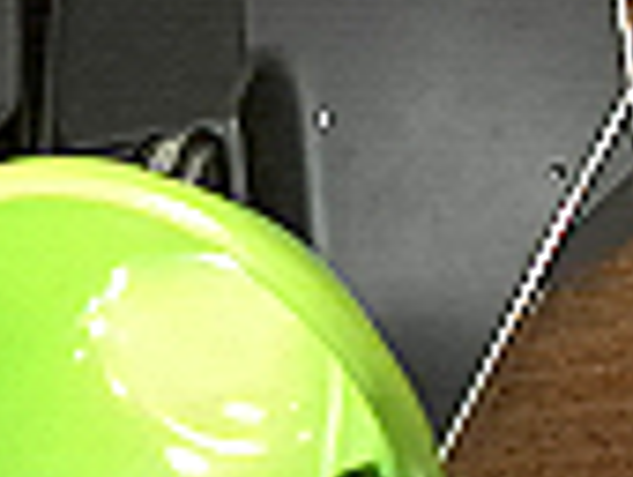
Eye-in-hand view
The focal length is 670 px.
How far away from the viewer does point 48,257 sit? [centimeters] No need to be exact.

15 cm

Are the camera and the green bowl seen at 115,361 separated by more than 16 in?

no

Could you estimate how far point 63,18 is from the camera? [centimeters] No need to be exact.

54 cm

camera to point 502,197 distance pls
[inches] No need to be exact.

16 in

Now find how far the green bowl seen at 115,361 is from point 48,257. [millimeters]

37 mm

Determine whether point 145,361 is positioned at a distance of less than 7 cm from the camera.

no

